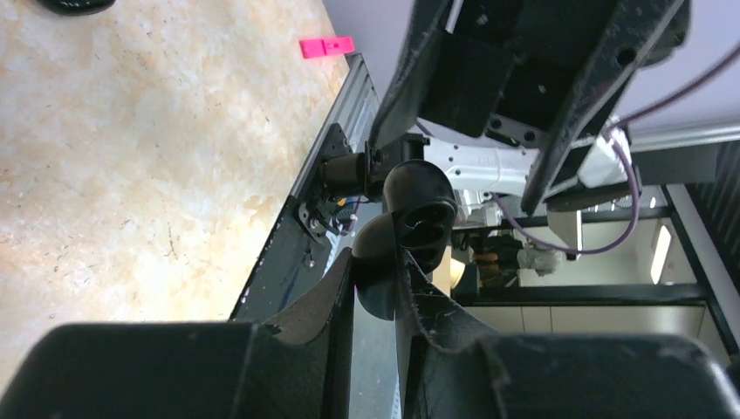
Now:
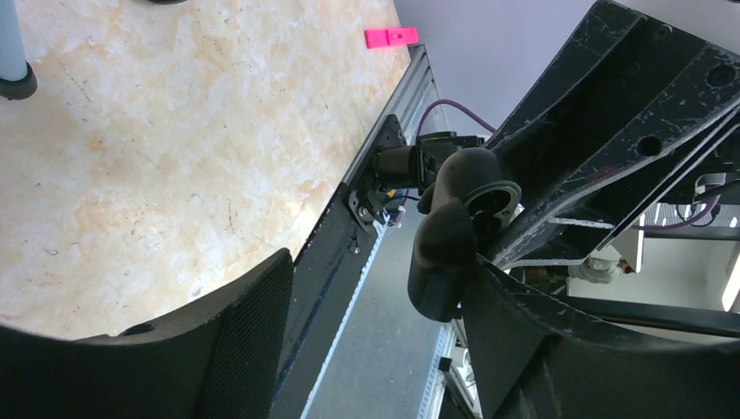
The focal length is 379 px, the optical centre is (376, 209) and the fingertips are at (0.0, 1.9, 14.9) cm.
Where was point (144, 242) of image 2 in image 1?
[71, 278]
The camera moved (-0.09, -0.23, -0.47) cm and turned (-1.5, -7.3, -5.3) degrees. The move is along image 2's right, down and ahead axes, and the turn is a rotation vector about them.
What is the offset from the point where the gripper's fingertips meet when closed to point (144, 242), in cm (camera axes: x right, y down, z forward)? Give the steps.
Same point in image 1: (71, 278)
Lens distortion: small
Corrected for the turn = (71, 278) rotated by (1.5, 7.3, 5.3) degrees = (140, 239)
Disparity in x = 140 − 144 = -4 px, too small to triangulate
Estimated depth ≈ 27.0 cm
Right of the camera ≈ -16.7 cm
Down from the camera ≈ 2.4 cm
Offset = (right, down, depth) − fingertips = (-16.7, 2.4, 27.0) − (0.0, 1.9, 14.9) = (-16.7, 0.5, 12.1) cm
Between the fingers? no
